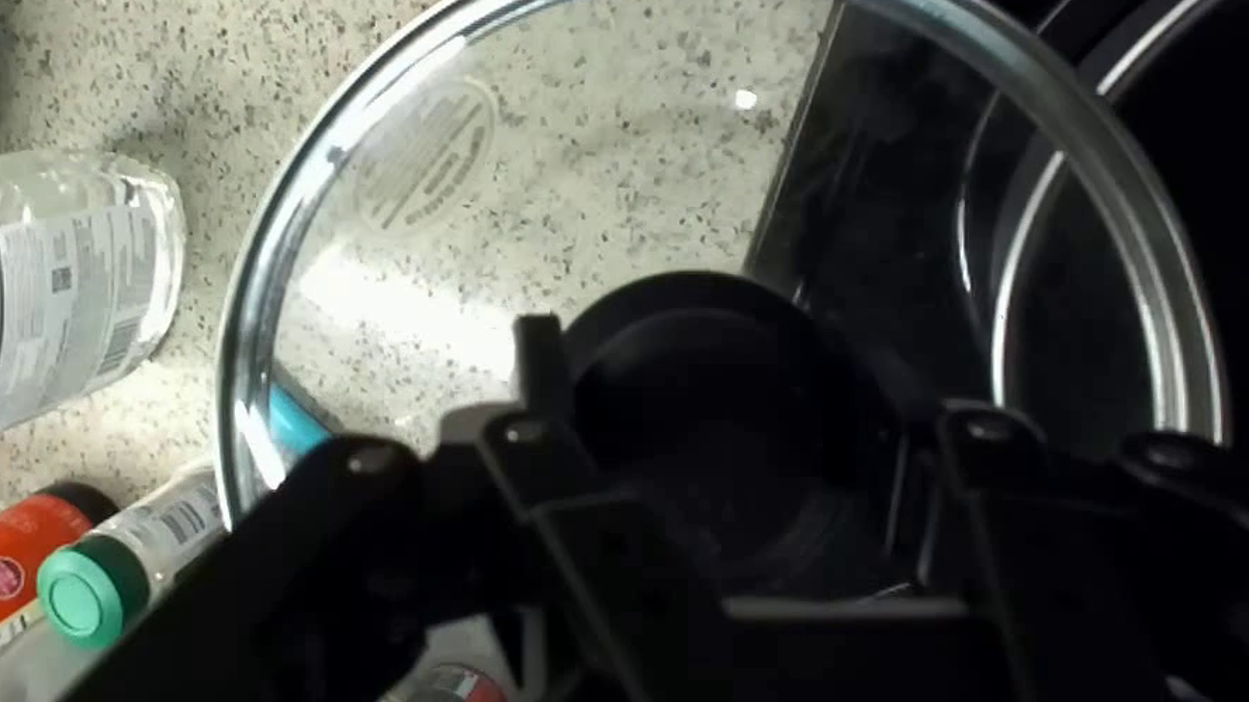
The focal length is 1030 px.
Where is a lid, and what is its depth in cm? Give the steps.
Location: (92, 576)
Edge pixels: (46, 616), (141, 567)
Span in the image = sqrt((141 - 46)^2 + (616 - 567)^2) = 107 px
Real span ≈ 4.2 cm
Depth = focal length * real span / span in the image = 1030 * 4.2 / 107 = 40.4 cm
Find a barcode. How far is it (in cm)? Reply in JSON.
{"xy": [130, 325], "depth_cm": 45.8}
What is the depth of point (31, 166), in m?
0.418
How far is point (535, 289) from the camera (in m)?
0.420
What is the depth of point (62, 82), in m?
0.482
